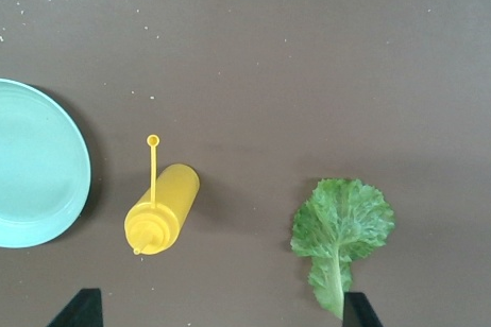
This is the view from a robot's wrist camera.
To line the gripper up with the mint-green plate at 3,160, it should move 28.2 cm left and 1.1 cm up.
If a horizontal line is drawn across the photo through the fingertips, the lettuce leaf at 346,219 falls above it.
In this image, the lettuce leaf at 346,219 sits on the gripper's right.
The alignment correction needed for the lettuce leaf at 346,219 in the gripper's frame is 12.3 cm right and 5.6 cm down.
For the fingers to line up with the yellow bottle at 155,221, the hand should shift 6.9 cm left.
